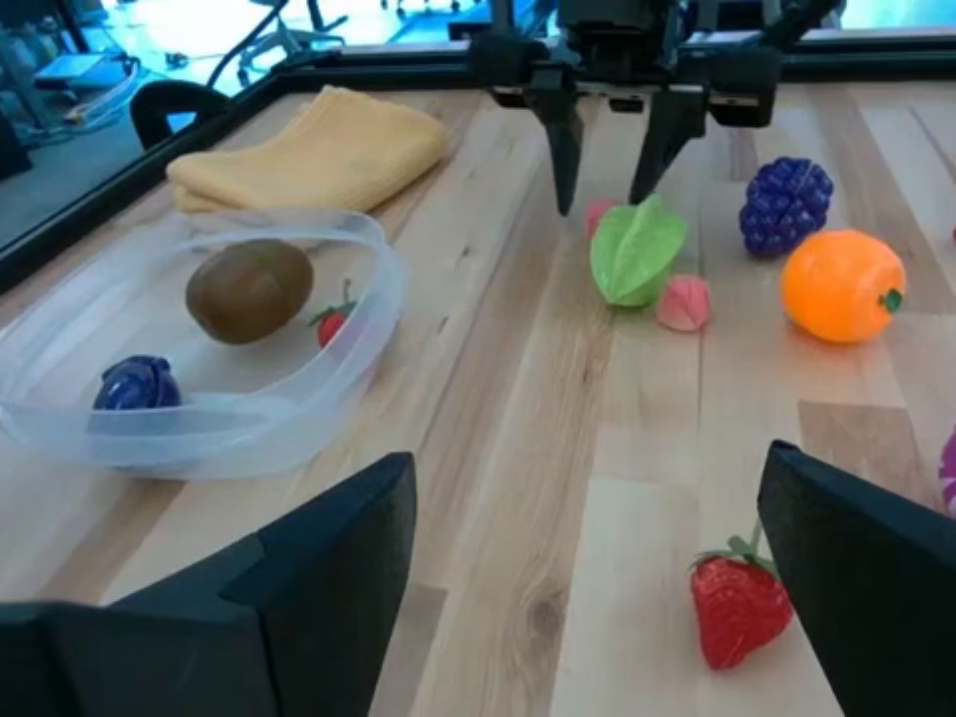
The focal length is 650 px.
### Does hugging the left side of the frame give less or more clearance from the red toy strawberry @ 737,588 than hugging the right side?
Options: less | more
more

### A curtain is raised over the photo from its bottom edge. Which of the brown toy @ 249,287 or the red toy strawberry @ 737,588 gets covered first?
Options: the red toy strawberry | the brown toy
the red toy strawberry

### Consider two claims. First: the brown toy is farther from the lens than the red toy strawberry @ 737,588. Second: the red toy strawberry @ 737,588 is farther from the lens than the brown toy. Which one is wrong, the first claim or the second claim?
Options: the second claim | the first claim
the second claim

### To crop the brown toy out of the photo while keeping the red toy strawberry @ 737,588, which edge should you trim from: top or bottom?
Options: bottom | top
top

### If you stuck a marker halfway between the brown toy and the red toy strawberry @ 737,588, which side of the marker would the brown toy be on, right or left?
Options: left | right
left

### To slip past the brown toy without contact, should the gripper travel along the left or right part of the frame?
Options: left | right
right

